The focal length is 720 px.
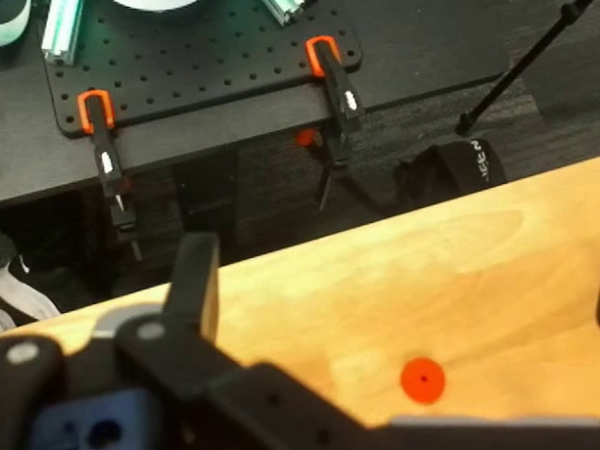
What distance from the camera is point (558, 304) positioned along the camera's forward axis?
2.178ft

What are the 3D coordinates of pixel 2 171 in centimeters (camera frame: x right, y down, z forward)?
(-26.2, -4.7, 62.1)

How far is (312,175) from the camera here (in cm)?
143.6

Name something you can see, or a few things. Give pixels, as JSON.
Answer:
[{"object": "single red-orange ring", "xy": [422, 381]}]

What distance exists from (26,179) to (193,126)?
0.155m

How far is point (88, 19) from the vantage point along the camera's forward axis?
26.76 inches

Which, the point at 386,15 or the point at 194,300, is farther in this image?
the point at 386,15

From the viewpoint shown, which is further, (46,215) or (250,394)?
(46,215)

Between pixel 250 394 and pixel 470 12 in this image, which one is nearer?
pixel 250 394

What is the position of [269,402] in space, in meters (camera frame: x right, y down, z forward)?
(-0.004, 0.022, 0.092)

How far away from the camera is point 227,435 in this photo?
0.297 feet

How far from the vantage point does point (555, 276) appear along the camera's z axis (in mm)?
672

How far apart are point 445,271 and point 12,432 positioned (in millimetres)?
598

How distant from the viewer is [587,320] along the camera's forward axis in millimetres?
662

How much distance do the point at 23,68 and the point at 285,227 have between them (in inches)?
30.92

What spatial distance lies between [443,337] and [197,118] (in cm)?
29.9

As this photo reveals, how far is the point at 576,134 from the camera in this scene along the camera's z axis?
156.2 centimetres

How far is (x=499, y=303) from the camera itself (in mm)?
659
